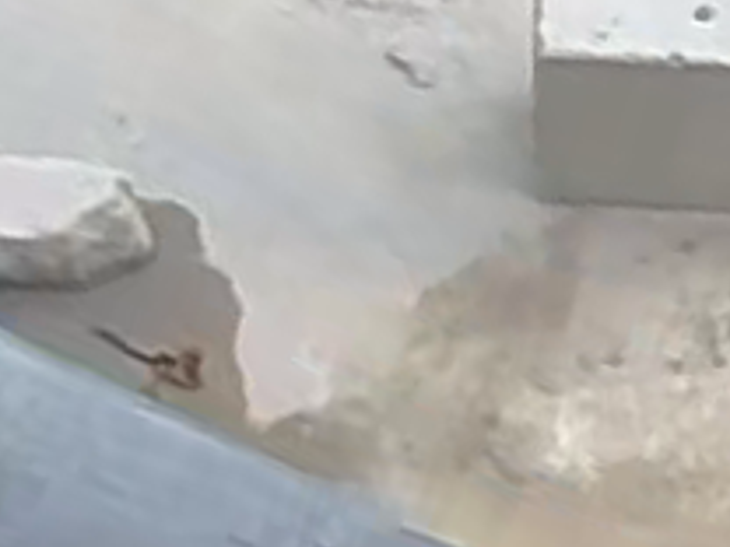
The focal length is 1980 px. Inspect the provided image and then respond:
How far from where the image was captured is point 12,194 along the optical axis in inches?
48.39

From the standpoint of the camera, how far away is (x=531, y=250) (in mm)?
1283

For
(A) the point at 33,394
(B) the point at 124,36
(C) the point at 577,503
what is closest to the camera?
(A) the point at 33,394

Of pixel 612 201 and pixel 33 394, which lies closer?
pixel 33 394

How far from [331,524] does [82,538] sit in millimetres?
53

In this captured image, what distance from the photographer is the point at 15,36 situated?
1.361m

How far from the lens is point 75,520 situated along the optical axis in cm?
31.4

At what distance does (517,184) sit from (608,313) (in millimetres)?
109

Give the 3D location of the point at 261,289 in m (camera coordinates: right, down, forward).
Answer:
(-0.065, 0.010, 1.271)

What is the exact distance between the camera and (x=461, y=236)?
4.221 feet

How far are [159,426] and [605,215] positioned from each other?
98.1cm

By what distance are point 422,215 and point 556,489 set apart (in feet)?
0.695

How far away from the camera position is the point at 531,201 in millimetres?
1294

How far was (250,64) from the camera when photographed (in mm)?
1352

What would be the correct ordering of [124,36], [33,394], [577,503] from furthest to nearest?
[124,36] > [577,503] > [33,394]

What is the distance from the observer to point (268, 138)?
52.22 inches

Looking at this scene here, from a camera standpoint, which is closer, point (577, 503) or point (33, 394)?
point (33, 394)

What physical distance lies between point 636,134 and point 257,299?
0.862 ft

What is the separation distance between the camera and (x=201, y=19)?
1.368 meters

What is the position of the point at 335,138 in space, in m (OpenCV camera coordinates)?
(-0.020, -0.090, 1.327)

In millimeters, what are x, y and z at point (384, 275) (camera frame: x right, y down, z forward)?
(13, 1, 1275)

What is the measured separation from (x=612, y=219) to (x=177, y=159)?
0.941ft
